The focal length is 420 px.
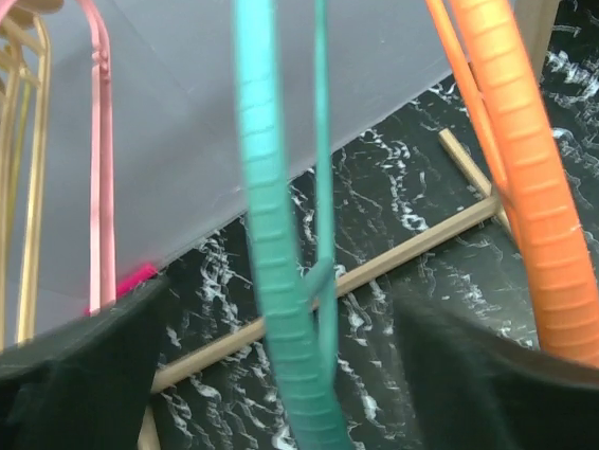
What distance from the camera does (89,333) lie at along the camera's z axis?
9.1 cm

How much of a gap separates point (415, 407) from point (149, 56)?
46.2cm

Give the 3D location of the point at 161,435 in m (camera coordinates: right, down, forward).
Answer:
(-0.208, 0.318, 0.607)

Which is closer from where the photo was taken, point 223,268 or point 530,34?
point 530,34

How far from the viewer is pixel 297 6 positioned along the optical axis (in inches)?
18.99

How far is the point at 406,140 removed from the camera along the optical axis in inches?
25.41

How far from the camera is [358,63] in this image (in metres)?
0.581

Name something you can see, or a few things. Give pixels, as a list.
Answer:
- teal hanger (275, 327)
- pink hanger (98, 168)

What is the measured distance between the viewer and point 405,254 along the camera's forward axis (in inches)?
21.72

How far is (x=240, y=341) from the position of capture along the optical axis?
0.593m

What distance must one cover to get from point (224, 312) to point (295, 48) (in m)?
0.395

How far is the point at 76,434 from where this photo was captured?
7.6 cm

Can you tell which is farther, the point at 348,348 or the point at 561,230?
the point at 348,348

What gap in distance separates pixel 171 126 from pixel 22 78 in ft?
0.785

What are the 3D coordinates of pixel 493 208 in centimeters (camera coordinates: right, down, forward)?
(24.5, -2.1, 53.2)

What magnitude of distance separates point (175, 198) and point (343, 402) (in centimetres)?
38.5

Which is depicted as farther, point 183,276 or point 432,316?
point 183,276

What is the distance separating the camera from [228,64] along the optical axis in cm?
50.2
